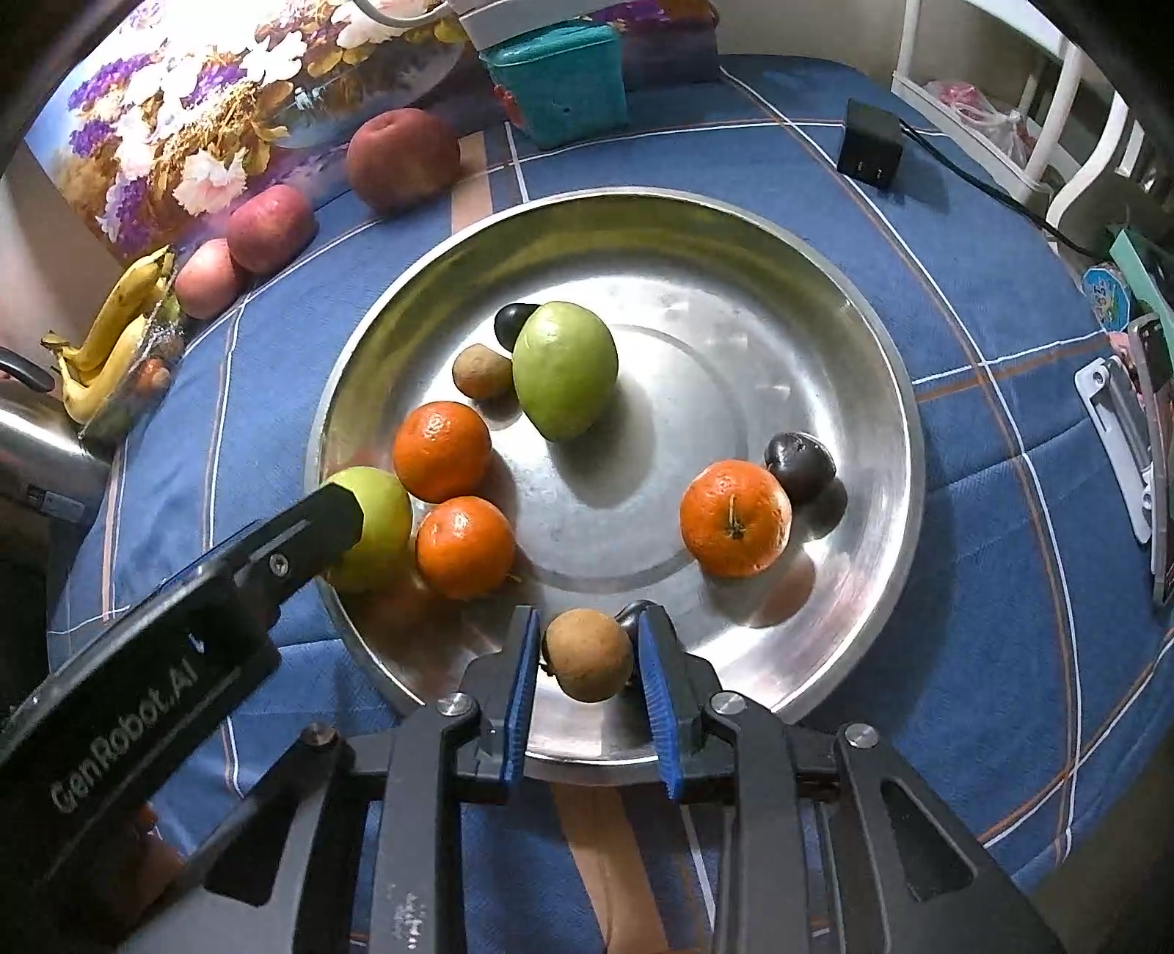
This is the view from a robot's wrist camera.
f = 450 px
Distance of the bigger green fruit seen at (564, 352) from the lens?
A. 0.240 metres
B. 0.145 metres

B

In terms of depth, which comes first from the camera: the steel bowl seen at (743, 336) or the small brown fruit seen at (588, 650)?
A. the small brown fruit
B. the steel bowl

A

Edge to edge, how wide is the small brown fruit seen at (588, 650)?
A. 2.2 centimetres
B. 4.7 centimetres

A

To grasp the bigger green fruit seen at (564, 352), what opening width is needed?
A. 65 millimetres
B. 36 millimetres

B

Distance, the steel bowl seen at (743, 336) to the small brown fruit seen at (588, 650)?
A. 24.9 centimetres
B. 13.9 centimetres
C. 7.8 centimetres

B

